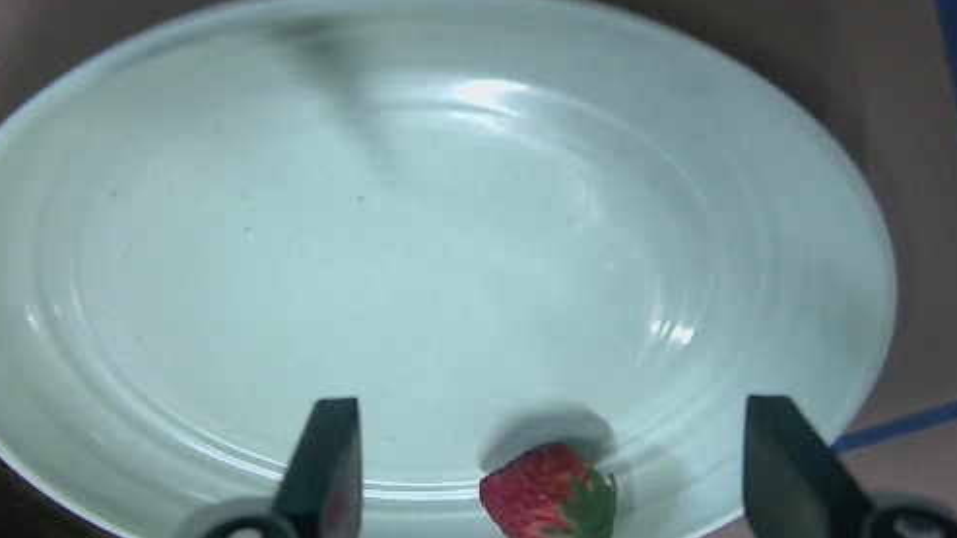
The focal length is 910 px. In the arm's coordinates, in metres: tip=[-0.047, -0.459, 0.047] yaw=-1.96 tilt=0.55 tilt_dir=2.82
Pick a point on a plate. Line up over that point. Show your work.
Plate: at (497, 212)
Going straight down, the gripper lands at: (536, 242)
Error right in the image: about -0.008 m
Error up in the image: about 0.010 m
Image right, in the arm's axes = (cos(yaw), sin(yaw)) = (cos(-1.96), sin(-1.96)) = (-0.379, -0.925)
Image up, in the arm's axes = (-sin(yaw), cos(yaw)) = (0.925, -0.379)
Move = error right * image right + error up * image up = -0.008 * (-0.379, -0.925) + 0.010 * (0.925, -0.379) = (0.012, 0.004) m
New position = tip + move = (-0.047, -0.459) + (0.012, 0.004) = (-0.035, -0.455) m
Length of the move = sqrt(0.012^2 + 0.004^2) = 0.013 m
Already lined up (within 0.02 m)? 0.013 < 0.02, so yes
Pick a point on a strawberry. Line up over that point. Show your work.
Strawberry: at (554, 504)
Going straight down, the gripper lands at: (536, 242)
Error right in the image: about 0.004 m
Error up in the image: about -0.076 m
Image right, in the arm's axes = (cos(yaw), sin(yaw)) = (cos(-1.96), sin(-1.96)) = (-0.379, -0.925)
Image up, in the arm's axes = (-sin(yaw), cos(yaw)) = (0.925, -0.379)
Move = error right * image right + error up * image up = 0.004 * (-0.379, -0.925) + (-0.076) * (0.925, -0.379) = (-0.072, 0.025) m
New position = tip + move = (-0.047, -0.459) + (-0.072, 0.025) = (-0.119, -0.434) m
Length of the move = sqrt((-0.072)^2 + 0.025^2) = 0.076 m
Already lined up (within 0.02 m)? 0.076 >= 0.02, so no
